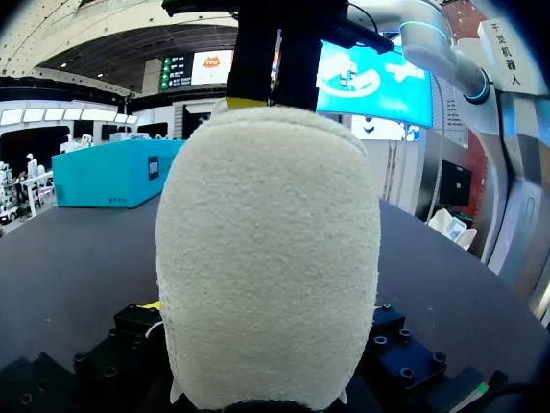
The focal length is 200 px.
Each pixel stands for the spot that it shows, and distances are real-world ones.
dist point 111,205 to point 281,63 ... 43 cm
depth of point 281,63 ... 8 cm
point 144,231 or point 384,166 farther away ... point 384,166
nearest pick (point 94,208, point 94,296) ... point 94,296
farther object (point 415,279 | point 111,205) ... point 111,205
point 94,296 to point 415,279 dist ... 33 cm
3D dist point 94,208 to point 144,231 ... 22 cm
